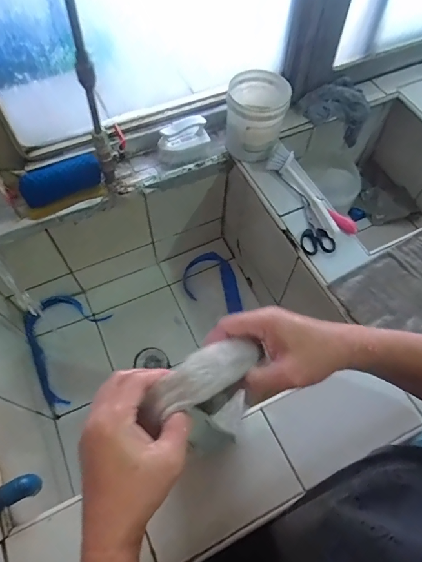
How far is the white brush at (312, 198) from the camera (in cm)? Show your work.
Opposite edges: (273, 145), (355, 234)
True size parallel to the image plane ~ 23.0 cm
Size in pixels = sqrt((355 - 273)**2 + (234 - 145)**2) = 121 px
Focal length ~ 380 px
Depth = focal length * true size / size in pixels = 380 * 23.0 / 121 = 72.2 cm
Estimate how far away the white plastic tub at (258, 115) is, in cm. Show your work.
Opposite edges: (257, 69), (257, 161)
True size parallel to the image plane ~ 18.1 cm
Size in pixels = 161 - 69 = 92 px
Depth = focal length * true size / size in pixels = 380 * 18.1 / 92 = 74.8 cm
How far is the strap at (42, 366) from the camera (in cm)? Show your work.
Opposite edges: (100, 317), (54, 413)
True size parallel to the image plane ~ 24.9 cm
Size in pixels = sqrt((100 - 54)**2 + (413 - 317)**2) = 106 px
Depth = focal length * true size / size in pixels = 380 * 24.9 / 106 = 89.3 cm
